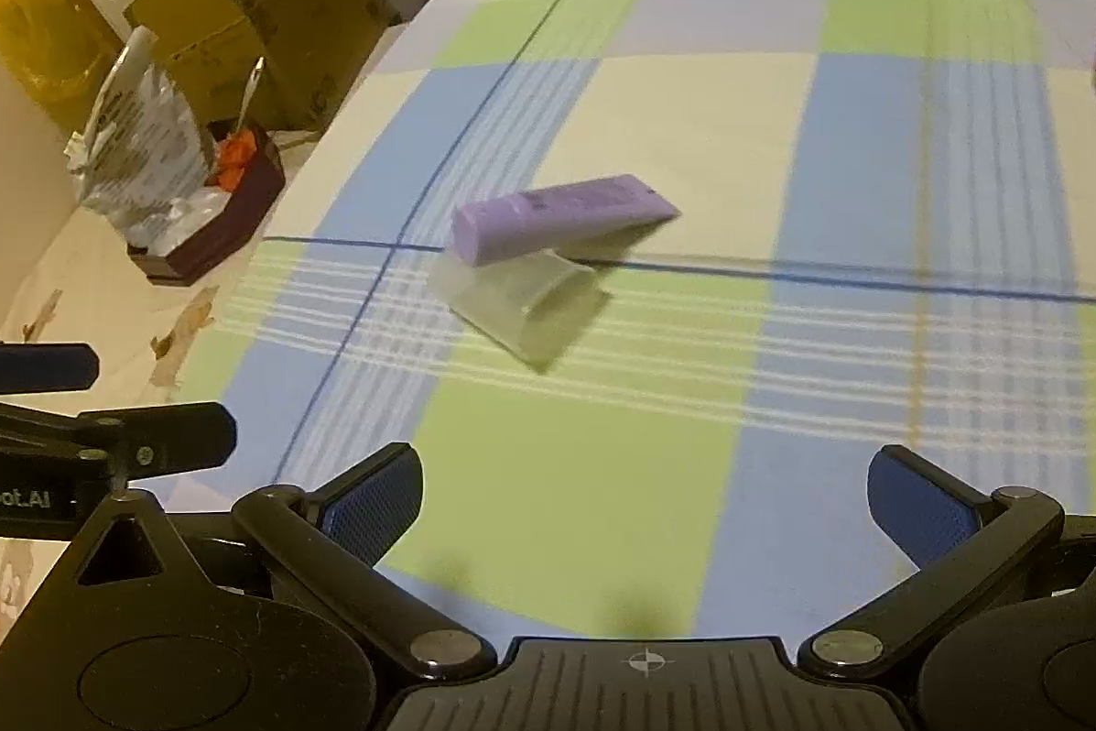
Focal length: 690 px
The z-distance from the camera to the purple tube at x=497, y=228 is 28.8 centimetres.
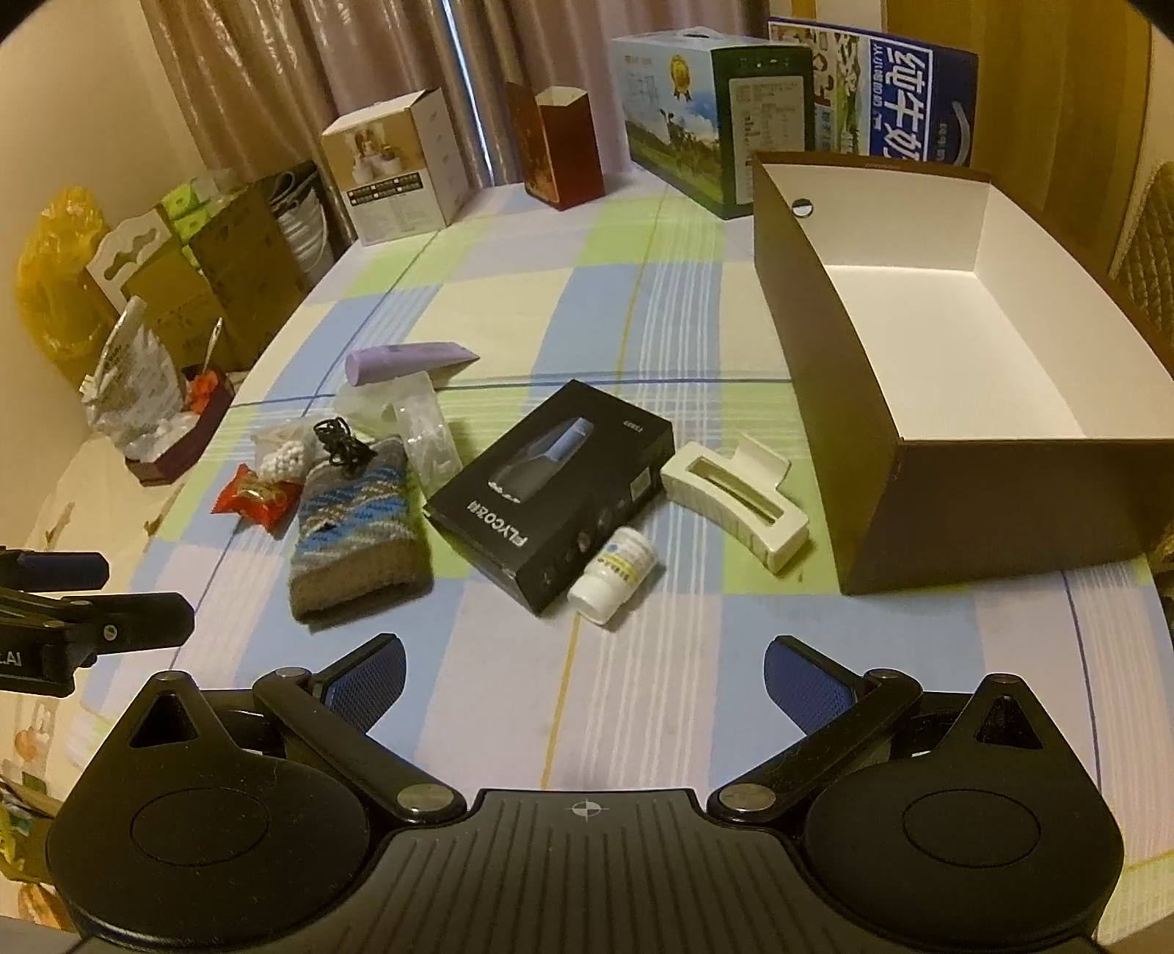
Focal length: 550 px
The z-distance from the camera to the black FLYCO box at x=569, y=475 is 29.0 centimetres.
